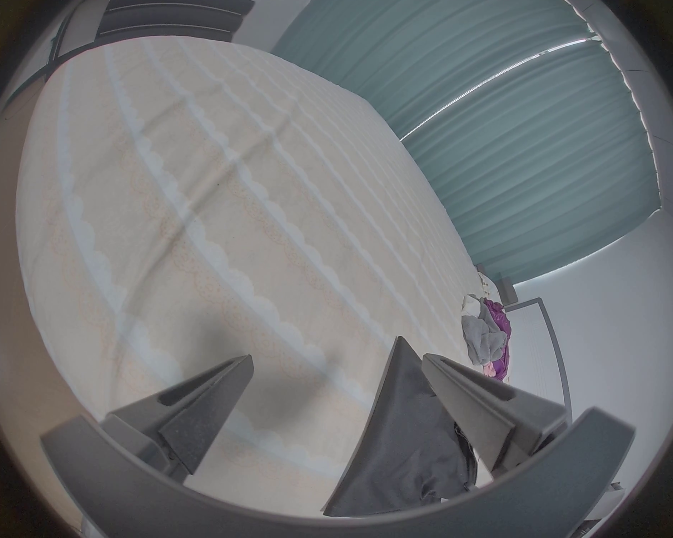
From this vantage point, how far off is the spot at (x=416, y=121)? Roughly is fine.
~1.08 m
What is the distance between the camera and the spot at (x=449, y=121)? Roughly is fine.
~0.97 m
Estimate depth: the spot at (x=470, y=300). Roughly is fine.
~0.53 m
